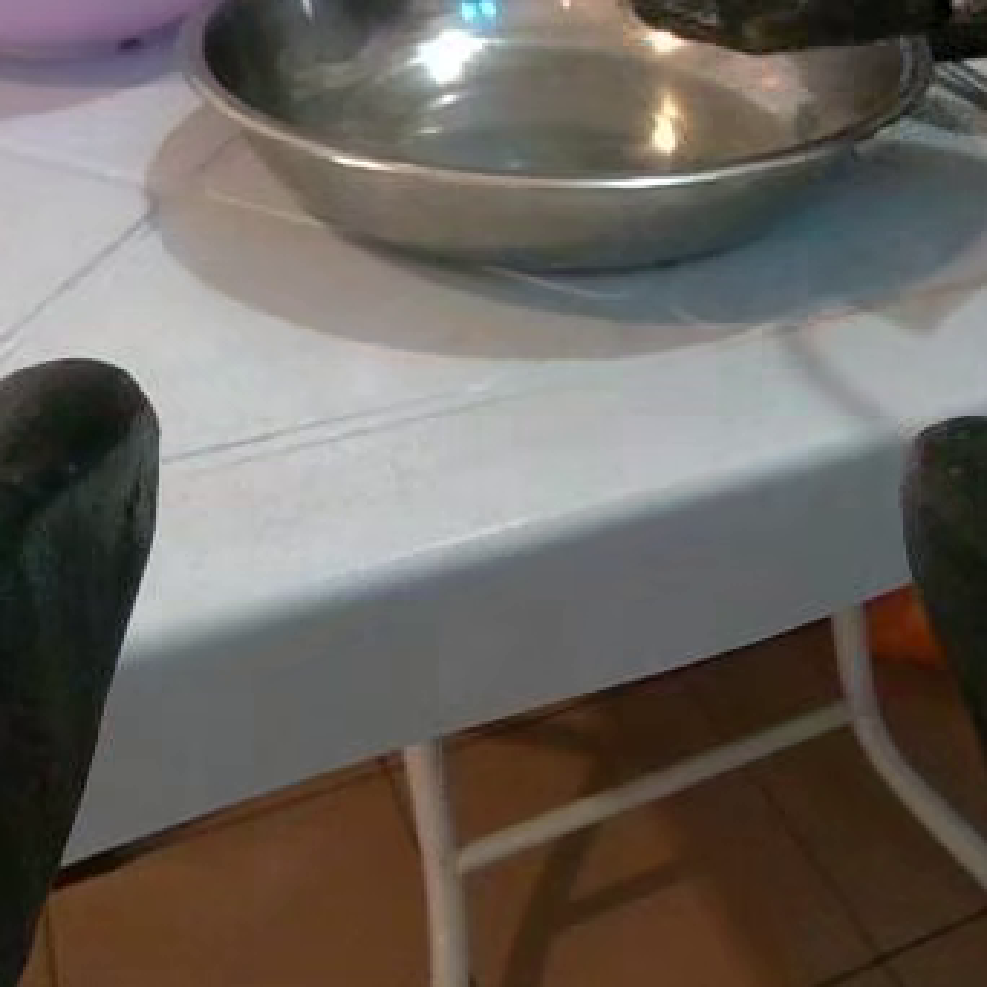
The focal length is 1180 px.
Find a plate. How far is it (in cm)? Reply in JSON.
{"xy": [526, 85], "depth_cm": 28.8}
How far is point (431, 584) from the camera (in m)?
0.16
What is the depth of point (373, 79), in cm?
28.6
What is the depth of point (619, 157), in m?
0.26
